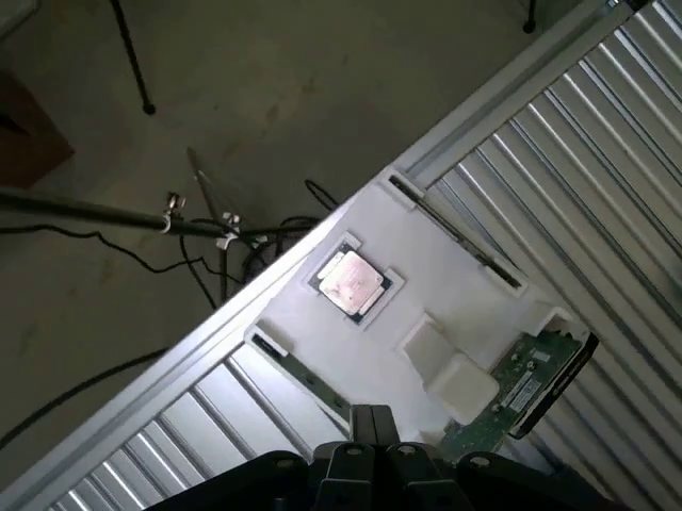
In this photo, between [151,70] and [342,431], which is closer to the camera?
[342,431]

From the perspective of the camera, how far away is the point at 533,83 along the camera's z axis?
35.9cm

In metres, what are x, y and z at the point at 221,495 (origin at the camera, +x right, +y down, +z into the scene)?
(-0.025, 0.049, 0.086)

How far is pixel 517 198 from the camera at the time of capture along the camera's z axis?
1.181ft

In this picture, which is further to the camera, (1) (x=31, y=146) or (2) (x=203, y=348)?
(1) (x=31, y=146)

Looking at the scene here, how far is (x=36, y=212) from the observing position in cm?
31.9

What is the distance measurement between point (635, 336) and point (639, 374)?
3.3cm

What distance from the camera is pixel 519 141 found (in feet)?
1.18

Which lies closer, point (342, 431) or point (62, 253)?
point (342, 431)

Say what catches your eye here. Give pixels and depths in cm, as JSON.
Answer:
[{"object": "square processor chip", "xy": [350, 281], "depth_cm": 34.1}, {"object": "dark drive", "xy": [524, 380], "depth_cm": 29.8}, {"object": "white holder", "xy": [426, 277], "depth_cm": 35.3}]

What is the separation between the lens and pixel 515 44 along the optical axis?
3.943 ft

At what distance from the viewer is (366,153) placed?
1201 millimetres

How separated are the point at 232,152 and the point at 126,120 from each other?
13.23 inches

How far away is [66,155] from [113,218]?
103.3cm

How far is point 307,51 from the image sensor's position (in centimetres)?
122.7

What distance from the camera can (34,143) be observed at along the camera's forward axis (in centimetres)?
109.9

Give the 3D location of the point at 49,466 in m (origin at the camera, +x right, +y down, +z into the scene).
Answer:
(-0.256, 0.182, 0.365)

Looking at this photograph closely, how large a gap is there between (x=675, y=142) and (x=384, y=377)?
1.057 ft
